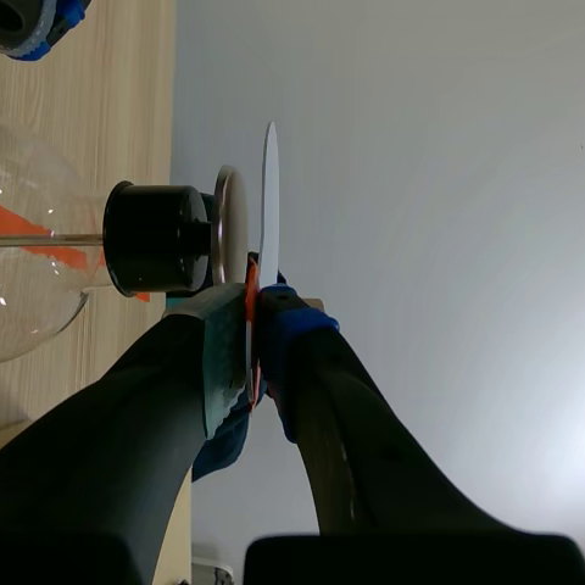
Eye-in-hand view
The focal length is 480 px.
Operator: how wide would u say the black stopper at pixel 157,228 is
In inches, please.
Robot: 1.3 in
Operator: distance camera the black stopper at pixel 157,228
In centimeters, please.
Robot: 14.9 cm
